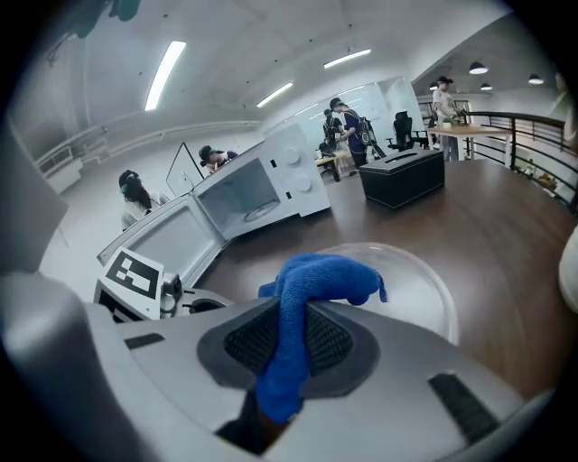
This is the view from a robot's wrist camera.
**What's the camera-distance offset of the cloth at (312, 288) beyond the point at (370, 319)?**
About 3.3 centimetres

**What's the camera-distance offset of the point at (292, 180) beyond the point at (341, 259)?**
About 25.6 centimetres

**What's the camera-distance offset of the point at (321, 160) beyond the point at (222, 259)?**
About 175.1 centimetres

**Range to the point at (273, 245)?**
About 38.0 centimetres

**Give me the direct distance from the cloth at (312, 288) to the point at (222, 259).**
About 44.7 centimetres

**What's the 3D distance the point at (370, 319) to the point at (273, 245)?**
About 33.2 centimetres

**I want to know how far the point at (232, 163) is from the camera.**
About 37.2 centimetres

